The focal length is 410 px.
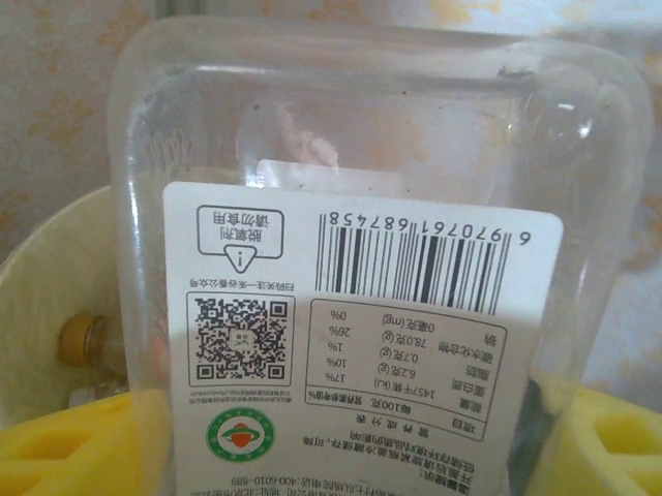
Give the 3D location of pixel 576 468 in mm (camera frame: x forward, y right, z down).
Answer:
(61, 38, 33)

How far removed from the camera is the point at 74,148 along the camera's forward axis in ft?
1.210

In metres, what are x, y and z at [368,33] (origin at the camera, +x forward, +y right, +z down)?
(0.309, 0.033, -0.165)

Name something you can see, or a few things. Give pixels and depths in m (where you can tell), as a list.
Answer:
- brownish cap (78, 339): 0.300 m
- clear plastic bottle (372, 186)

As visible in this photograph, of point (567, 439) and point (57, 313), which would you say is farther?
point (57, 313)

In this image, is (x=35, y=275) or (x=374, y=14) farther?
(x=374, y=14)

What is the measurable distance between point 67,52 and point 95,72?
30 millimetres

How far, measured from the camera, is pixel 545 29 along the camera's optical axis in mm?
258

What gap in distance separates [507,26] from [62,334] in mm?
379

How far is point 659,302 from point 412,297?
1.122 ft

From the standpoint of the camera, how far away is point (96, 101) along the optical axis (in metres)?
0.360

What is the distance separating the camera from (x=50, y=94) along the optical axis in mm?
320

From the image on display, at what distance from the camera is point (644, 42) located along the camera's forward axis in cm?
23.9

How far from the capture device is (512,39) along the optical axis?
26.8 cm

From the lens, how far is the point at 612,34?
0.244 meters

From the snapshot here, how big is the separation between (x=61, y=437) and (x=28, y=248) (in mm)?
210

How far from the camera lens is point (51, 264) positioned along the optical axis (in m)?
0.253
